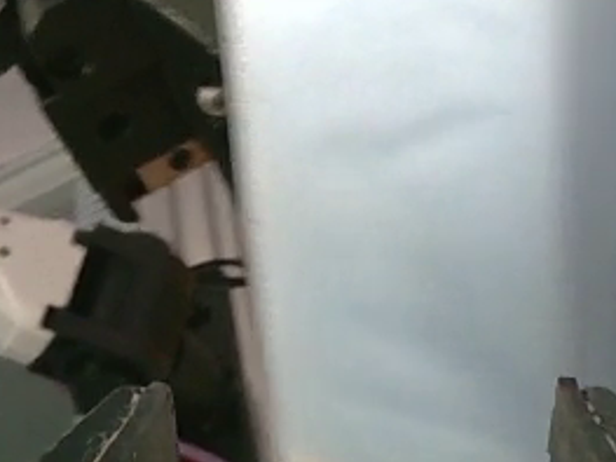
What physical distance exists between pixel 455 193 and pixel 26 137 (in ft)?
2.431

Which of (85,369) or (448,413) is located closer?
(448,413)

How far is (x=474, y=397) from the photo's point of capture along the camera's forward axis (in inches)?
5.45

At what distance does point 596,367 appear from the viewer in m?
0.127

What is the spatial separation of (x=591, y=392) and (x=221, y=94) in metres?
0.103

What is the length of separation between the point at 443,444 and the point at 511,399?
0.60 inches

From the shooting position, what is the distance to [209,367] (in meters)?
0.558

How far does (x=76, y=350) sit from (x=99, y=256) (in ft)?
0.162

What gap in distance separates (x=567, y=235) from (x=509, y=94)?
20 mm

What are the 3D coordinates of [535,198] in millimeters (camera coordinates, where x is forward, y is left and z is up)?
(118, -29, 4)

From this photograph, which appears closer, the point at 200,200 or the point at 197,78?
the point at 197,78

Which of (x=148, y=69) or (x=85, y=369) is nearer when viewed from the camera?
(x=148, y=69)

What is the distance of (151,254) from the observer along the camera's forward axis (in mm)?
509

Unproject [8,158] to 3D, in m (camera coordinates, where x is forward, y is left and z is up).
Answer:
(0.828, 0.265, 0.066)

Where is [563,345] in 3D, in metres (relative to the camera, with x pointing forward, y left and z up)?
(0.127, -0.035, -0.015)

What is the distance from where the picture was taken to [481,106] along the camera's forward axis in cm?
11.8

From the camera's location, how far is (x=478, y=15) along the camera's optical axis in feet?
0.367

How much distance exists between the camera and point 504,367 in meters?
0.133

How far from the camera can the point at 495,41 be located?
0.112 metres

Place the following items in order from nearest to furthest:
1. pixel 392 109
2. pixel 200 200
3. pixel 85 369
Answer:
pixel 392 109
pixel 85 369
pixel 200 200

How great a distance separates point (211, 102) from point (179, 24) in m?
0.019

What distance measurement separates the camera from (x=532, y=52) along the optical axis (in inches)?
4.26

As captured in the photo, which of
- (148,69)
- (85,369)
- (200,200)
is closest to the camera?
(148,69)
